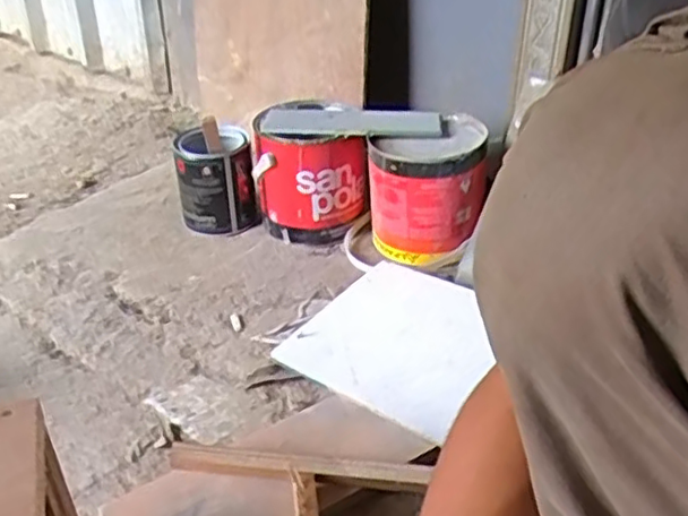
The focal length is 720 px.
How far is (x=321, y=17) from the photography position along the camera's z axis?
1.154 metres

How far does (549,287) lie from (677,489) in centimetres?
8.9

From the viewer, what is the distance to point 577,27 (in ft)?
3.006

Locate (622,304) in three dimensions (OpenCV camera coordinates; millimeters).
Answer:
(76, 13, 197)

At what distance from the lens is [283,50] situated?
118.6 cm

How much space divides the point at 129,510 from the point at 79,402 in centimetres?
17.2

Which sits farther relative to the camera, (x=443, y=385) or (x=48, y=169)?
(x=48, y=169)

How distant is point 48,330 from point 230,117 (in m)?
0.608

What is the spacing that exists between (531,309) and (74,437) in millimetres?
598

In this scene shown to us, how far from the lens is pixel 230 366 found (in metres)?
0.793

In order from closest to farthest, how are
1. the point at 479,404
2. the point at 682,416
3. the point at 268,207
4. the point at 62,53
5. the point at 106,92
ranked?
the point at 682,416
the point at 479,404
the point at 268,207
the point at 106,92
the point at 62,53

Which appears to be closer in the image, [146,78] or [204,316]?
[204,316]

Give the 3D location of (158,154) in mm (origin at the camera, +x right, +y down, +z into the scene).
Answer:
(-357, -200, 1391)

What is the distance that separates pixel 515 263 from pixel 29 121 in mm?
1541

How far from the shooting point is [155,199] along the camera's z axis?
1140 millimetres

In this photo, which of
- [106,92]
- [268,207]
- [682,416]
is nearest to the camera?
[682,416]

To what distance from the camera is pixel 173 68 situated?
1780 millimetres

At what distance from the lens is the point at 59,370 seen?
0.786 meters

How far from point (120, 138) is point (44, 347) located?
0.756m

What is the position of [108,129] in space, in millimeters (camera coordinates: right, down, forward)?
(-495, -269, 1511)

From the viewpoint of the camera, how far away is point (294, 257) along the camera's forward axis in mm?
997

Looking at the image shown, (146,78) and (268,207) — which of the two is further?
(146,78)

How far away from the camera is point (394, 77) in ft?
3.821
